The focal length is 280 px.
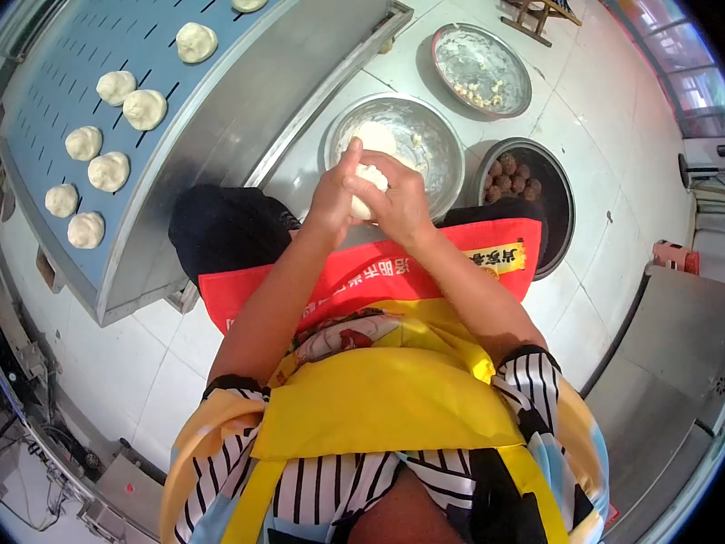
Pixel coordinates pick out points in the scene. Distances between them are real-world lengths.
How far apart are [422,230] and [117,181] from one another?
1.490 feet

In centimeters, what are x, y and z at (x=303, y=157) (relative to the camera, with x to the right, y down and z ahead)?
(-16.7, -33.3, 74.9)

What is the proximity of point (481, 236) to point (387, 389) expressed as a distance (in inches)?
13.00

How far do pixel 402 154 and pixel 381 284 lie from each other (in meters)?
0.49

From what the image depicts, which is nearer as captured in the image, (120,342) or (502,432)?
(502,432)

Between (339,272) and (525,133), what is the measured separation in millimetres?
924

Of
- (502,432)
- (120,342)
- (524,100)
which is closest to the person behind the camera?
(502,432)

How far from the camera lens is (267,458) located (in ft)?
0.56

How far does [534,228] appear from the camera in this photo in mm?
406

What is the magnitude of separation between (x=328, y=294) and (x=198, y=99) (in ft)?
1.22

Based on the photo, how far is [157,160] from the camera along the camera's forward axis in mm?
278

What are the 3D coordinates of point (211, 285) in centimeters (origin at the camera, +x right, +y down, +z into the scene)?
(-22.5, 2.1, 37.1)

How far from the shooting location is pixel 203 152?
365mm

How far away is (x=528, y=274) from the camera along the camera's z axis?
1.376 ft

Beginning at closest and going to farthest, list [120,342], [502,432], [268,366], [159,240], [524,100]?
[502,432]
[268,366]
[159,240]
[524,100]
[120,342]

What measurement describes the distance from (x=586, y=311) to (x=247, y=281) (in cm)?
135.3

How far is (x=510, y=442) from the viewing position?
178mm

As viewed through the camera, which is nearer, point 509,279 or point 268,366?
point 268,366

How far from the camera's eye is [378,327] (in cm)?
38.2

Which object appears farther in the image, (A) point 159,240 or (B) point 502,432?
(A) point 159,240

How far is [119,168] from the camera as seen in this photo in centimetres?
28.0

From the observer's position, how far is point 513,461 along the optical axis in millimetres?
158

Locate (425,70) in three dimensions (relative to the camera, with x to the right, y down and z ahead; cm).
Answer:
(22.8, -67.7, 73.8)
